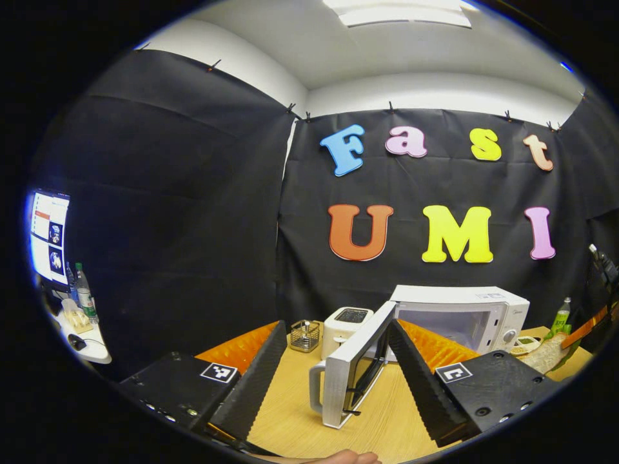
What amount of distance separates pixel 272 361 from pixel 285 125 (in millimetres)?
1260

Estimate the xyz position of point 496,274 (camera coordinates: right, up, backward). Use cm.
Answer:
(77.7, -20.9, -58.2)

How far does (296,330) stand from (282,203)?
69.7 cm

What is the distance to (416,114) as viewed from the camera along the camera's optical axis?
864 millimetres

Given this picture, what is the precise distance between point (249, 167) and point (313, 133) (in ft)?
1.582

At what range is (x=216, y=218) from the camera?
0.798m

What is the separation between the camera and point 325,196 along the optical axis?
1.004 metres

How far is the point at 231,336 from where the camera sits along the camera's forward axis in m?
0.782

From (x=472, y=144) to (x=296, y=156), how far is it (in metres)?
0.959

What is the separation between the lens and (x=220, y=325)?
76.1cm

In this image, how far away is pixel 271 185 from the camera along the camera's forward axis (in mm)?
998

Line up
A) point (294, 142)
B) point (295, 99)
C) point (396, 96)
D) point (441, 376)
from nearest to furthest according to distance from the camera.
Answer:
point (441, 376) → point (294, 142) → point (396, 96) → point (295, 99)

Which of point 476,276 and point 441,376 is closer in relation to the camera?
point 441,376

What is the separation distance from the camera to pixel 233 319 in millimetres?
807

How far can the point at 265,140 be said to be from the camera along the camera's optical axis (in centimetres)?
97.2

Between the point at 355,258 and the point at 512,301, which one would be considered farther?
the point at 355,258

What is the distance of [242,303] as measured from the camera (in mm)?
851

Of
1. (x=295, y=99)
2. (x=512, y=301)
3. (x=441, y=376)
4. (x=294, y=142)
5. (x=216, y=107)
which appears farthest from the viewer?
(x=295, y=99)

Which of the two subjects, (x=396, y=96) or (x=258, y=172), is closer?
(x=258, y=172)

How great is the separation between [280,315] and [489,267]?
1.025 m

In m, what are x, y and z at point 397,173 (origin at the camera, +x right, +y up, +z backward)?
(0.408, 0.323, -0.876)

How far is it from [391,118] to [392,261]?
0.897 m

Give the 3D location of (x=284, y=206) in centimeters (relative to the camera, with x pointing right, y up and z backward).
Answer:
(-12.9, 14.3, -101.9)
